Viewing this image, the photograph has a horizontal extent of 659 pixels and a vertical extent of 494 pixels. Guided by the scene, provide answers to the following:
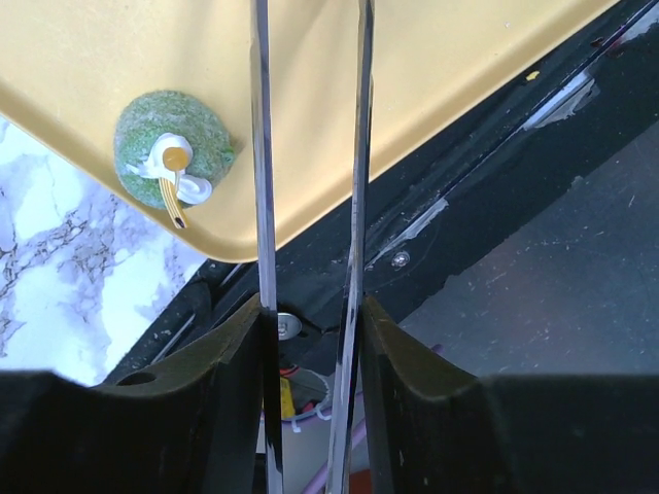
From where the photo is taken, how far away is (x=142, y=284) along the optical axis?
270 millimetres

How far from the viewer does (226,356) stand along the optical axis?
8.7cm

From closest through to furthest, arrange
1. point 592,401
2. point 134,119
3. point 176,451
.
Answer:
point 592,401 → point 176,451 → point 134,119

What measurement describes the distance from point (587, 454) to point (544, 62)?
224mm

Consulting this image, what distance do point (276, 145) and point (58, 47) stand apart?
0.341 ft

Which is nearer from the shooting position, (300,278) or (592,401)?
(592,401)

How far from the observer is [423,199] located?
24.8 centimetres

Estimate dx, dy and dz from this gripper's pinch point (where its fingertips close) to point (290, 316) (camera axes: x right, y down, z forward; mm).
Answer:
(-25, 30, 153)

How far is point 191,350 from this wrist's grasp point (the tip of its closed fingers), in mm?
63

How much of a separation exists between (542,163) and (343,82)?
13.0 cm

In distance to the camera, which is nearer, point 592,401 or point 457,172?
point 592,401

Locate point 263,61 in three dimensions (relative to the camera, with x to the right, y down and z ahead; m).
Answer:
(-0.032, -0.089, 0.187)

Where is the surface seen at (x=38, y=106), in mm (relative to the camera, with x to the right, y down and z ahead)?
(-139, -69, 188)

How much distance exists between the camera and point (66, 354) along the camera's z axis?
307 millimetres

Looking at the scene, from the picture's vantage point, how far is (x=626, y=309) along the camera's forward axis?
340mm

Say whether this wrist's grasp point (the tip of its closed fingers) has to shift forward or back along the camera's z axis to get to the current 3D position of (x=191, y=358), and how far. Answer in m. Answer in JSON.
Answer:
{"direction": "back", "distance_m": 0.063}

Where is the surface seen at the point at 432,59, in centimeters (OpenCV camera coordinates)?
(4.9, -9.4, 19.4)

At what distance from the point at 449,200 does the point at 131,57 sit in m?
0.185

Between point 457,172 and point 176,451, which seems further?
point 457,172

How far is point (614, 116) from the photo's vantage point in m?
0.223

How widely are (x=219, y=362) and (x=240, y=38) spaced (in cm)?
15.4

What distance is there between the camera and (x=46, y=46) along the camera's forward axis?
174 millimetres

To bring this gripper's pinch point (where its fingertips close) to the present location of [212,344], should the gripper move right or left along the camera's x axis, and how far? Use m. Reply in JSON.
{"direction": "left", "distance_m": 0.022}

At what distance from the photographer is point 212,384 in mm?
72

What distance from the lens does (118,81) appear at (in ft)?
0.610

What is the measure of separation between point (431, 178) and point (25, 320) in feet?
0.959

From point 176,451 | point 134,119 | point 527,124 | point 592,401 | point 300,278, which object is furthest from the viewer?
point 300,278
